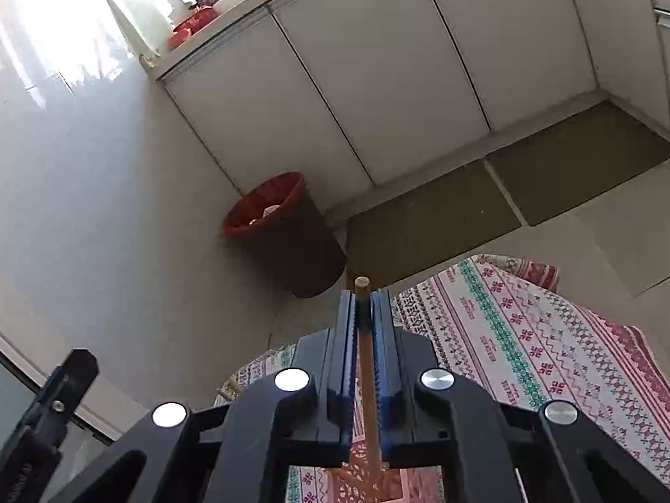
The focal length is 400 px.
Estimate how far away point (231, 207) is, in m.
1.150
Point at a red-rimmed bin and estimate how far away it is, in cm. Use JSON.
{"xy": [277, 223], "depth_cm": 97.4}
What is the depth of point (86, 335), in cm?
52.3
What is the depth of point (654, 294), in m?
0.590
